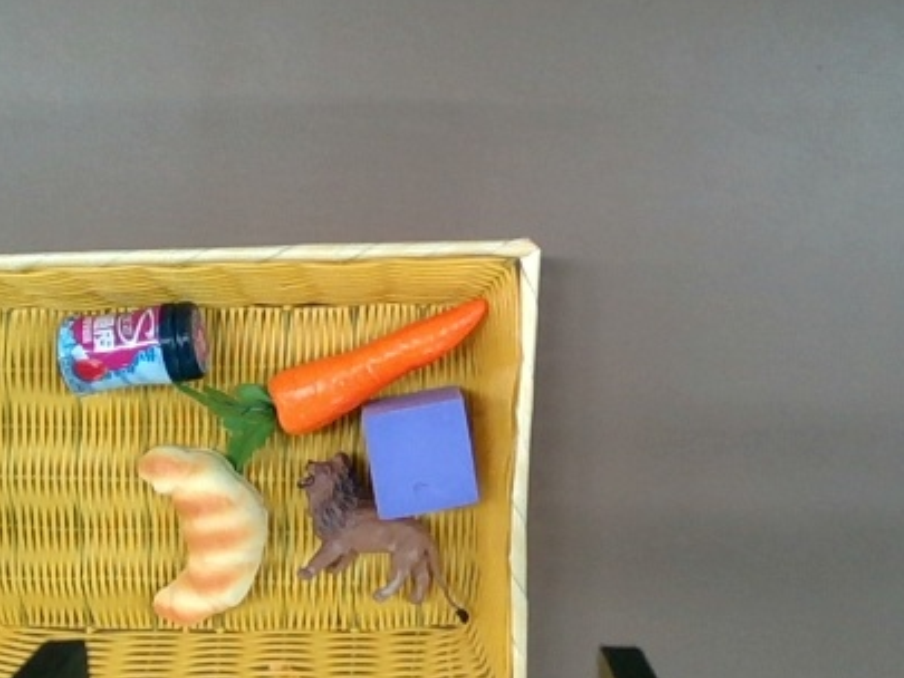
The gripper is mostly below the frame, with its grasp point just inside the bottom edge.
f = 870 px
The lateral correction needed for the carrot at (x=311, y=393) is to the left.
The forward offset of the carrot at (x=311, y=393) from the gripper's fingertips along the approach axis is 34.2 cm.
